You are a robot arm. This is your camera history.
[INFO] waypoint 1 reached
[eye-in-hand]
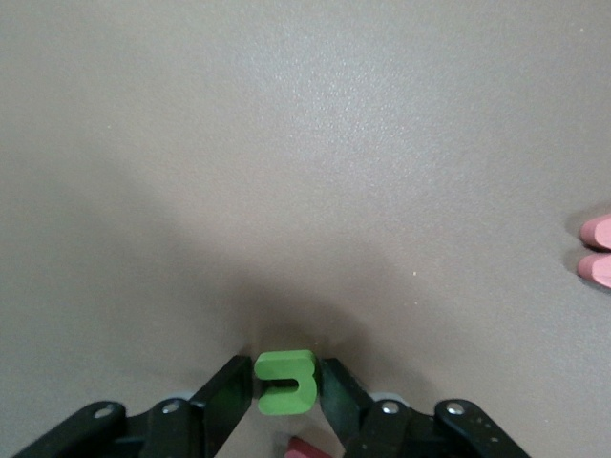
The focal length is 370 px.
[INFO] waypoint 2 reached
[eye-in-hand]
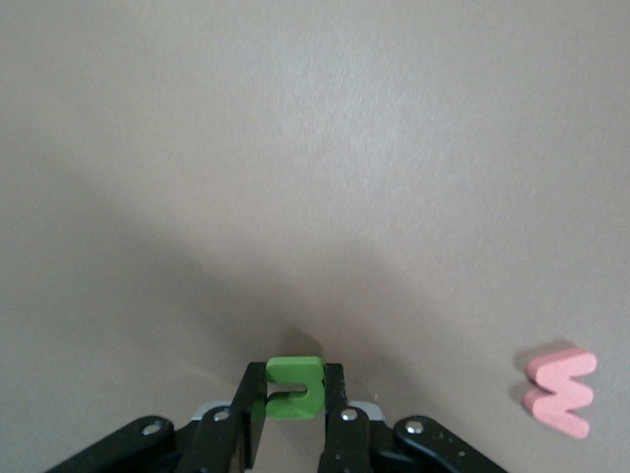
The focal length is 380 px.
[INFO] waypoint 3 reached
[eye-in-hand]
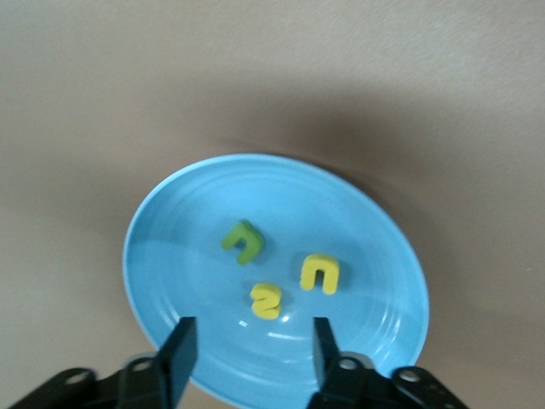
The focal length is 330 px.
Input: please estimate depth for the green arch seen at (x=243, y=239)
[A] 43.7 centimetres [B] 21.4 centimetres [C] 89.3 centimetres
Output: [B] 21.4 centimetres
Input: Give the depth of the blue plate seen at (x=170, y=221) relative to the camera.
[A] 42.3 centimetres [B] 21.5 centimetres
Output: [B] 21.5 centimetres
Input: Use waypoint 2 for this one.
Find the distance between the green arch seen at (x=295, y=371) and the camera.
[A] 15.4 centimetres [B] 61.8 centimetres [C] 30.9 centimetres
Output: [A] 15.4 centimetres
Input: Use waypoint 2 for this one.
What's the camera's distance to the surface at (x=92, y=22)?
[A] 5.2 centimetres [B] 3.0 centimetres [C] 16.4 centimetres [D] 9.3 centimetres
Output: [C] 16.4 centimetres
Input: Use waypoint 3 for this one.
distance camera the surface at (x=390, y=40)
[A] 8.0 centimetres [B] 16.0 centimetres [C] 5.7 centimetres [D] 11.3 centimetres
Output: [B] 16.0 centimetres
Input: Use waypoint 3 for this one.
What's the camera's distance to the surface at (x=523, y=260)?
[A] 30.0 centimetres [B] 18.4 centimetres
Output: [B] 18.4 centimetres
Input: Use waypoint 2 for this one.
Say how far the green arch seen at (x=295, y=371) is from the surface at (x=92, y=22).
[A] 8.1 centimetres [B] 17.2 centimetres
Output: [B] 17.2 centimetres
